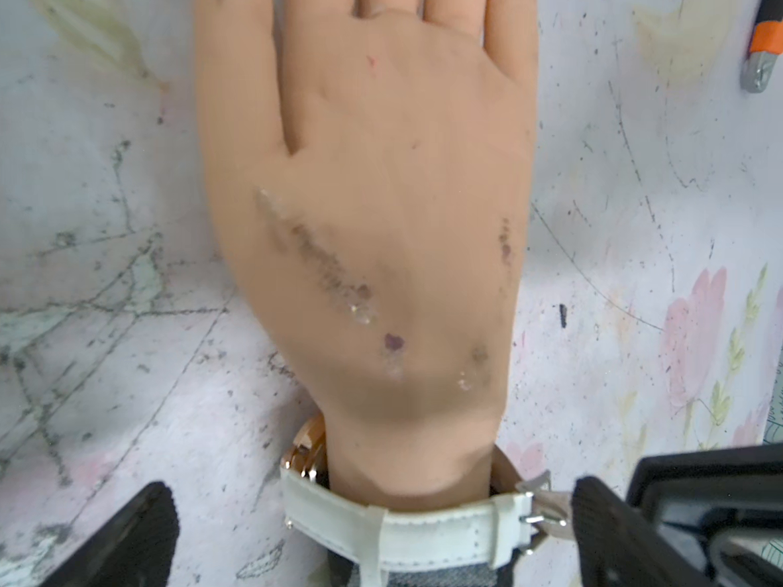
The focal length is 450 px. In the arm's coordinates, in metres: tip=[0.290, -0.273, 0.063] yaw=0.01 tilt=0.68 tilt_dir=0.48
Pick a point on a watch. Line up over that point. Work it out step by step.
Watch: pixel (477, 533)
Where the gripper would land: (279, 410)
Gap right in the picture ≈ 0.031 m
Gap up in the picture ≈ -0.020 m
Picture right, in the arm's axes = (cos(yaw), sin(yaw)) = (cos(0.01), sin(0.01)) = (1.000, 0.010)
Picture up, in the arm's axes = (-sin(yaw), cos(yaw)) = (-0.010, 1.000)
Move = gap right × picture right + gap up × picture up = 0.031 × (1.000, 0.010) + (-0.020) × (-0.010, 1.000) = (0.031, -0.020) m
New position = tip + move = (0.290, -0.273) + (0.031, -0.020) = (0.321, -0.293) m
Distance to move = √(0.031² + (-0.020)²) = 0.037 m
Lined up before the move (within 0.02 m)? 0.037 ≥ 0.02, so no
